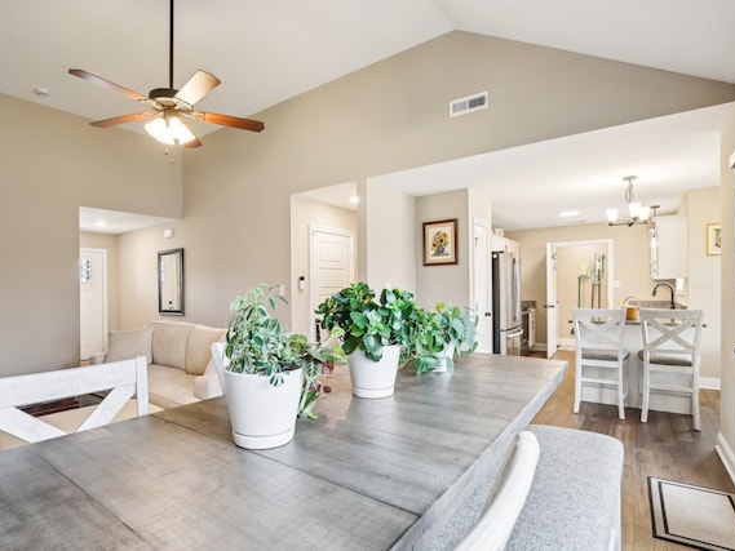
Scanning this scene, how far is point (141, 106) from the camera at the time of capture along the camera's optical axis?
15.8 ft

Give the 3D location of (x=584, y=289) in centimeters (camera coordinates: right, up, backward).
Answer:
(427, -28, -839)

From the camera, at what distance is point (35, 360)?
15.0 feet

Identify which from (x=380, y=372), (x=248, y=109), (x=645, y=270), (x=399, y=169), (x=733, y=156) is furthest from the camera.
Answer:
(x=645, y=270)

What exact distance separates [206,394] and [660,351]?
154 inches

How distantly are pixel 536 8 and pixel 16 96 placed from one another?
17.2ft

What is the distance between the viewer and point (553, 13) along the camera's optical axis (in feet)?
8.94

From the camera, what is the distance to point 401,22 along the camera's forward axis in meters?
3.56

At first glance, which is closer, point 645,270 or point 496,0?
point 496,0

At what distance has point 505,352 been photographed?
5.18 meters

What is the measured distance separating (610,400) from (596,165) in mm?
2258

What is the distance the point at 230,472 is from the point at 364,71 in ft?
13.9

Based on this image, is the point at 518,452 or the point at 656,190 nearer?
the point at 518,452

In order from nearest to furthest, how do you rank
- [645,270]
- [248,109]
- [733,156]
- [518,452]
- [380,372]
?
1. [518,452]
2. [380,372]
3. [733,156]
4. [248,109]
5. [645,270]

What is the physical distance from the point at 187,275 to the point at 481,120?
4.51 metres

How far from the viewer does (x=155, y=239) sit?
21.3 feet

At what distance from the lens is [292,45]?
380 cm

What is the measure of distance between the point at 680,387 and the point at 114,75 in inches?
241

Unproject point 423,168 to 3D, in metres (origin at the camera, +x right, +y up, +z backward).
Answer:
(0.51, 0.99, -3.88)

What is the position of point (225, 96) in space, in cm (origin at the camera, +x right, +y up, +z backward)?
(-162, 204, -465)

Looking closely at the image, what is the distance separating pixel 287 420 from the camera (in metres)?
0.89

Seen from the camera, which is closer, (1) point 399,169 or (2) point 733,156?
(2) point 733,156

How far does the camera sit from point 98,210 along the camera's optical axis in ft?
17.0
